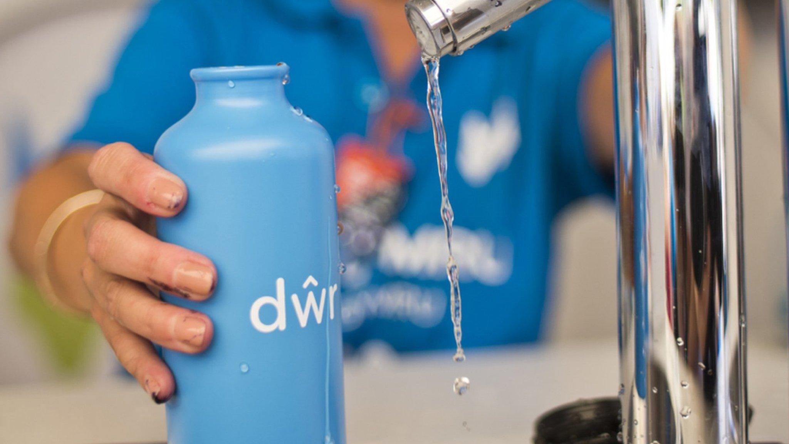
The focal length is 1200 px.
Checking the yellow wristband at (x=51, y=235) against the bottle opening at (x=240, y=73), the farther from the camera turns out to be the yellow wristband.
As far as I can tell, the point at (x=122, y=81) is 86.7 centimeters from the camera.
In camera coordinates, the point at (x=500, y=249) has a depth of 92.1 centimeters.
